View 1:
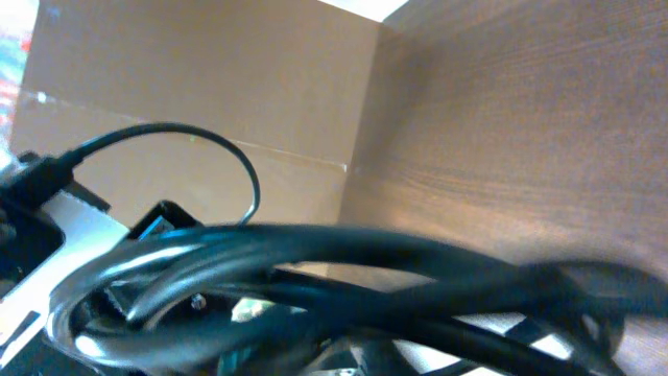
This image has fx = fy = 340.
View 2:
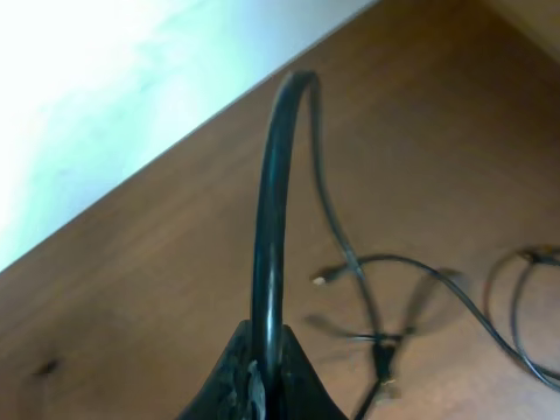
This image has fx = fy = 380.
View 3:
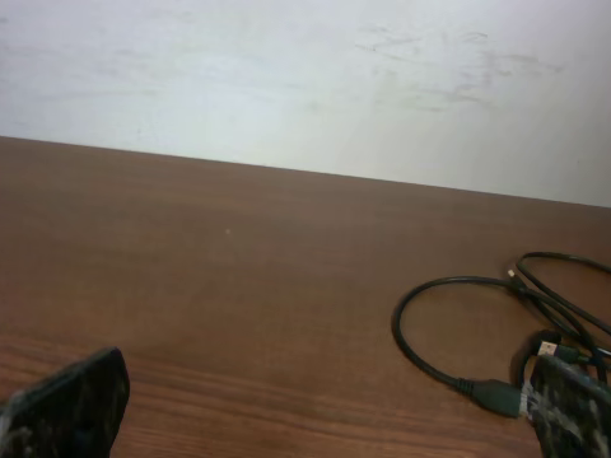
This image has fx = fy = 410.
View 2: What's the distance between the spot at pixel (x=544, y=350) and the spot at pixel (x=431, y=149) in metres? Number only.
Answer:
0.266
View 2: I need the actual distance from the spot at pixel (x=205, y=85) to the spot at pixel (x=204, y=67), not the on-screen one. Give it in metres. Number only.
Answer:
0.035
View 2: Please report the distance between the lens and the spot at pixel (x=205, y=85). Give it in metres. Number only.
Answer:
0.567
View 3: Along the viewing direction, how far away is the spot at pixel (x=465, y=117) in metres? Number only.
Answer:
0.554
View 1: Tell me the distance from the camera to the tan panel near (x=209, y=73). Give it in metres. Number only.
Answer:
0.865
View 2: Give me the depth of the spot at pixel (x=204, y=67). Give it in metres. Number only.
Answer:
0.537
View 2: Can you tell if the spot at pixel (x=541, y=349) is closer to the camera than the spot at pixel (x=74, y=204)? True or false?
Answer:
true
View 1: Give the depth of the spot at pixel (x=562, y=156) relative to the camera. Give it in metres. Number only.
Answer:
0.354
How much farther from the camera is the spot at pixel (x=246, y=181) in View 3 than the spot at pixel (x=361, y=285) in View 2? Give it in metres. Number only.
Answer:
0.100
